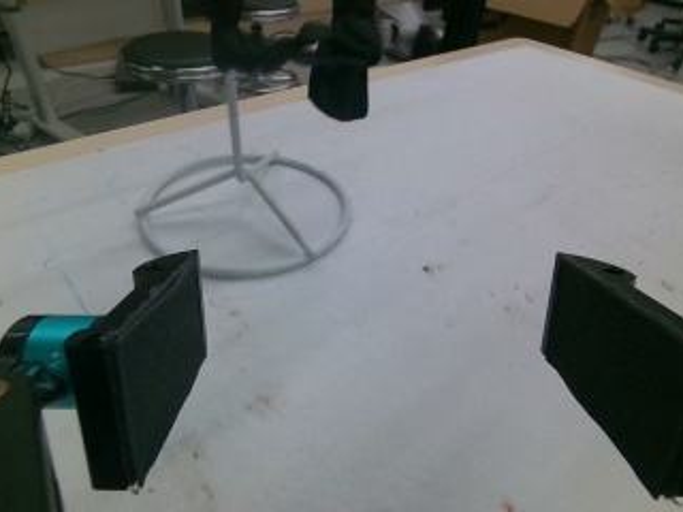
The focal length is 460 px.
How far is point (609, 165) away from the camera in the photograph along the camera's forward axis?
0.400m

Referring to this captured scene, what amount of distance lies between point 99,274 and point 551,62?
1.981 feet

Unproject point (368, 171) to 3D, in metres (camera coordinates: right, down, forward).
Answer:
(0.020, -0.065, 0.360)

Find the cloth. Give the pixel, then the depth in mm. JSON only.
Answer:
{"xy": [340, 73], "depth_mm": 237}

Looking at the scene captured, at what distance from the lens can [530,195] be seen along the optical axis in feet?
1.155

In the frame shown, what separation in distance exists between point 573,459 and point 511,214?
0.589 feet

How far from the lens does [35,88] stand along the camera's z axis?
1.506 metres

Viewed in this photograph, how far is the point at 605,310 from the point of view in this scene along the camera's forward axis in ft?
0.270

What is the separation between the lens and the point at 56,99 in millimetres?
1828

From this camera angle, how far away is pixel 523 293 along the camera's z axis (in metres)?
0.269

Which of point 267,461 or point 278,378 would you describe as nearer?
point 267,461

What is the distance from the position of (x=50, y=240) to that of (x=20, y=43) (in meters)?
1.547

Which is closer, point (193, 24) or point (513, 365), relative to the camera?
point (513, 365)

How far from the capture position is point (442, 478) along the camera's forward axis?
0.183 meters

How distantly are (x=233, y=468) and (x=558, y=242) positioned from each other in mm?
244

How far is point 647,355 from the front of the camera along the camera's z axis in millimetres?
72

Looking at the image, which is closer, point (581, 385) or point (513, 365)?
point (581, 385)

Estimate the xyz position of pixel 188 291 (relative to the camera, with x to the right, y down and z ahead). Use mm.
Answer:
(-29, 7, 88)
